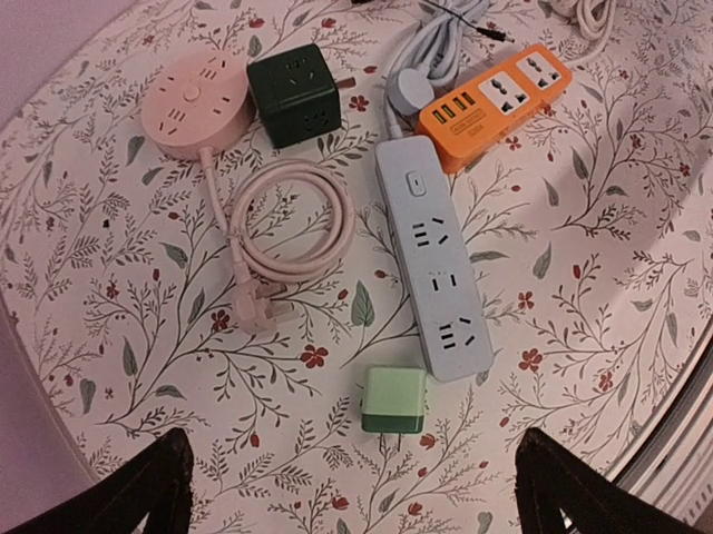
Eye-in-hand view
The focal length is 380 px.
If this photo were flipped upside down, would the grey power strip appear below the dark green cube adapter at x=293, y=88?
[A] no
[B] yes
[A]
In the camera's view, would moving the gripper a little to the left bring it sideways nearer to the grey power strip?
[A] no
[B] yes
[A]
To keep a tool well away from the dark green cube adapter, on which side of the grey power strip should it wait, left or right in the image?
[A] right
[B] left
[A]
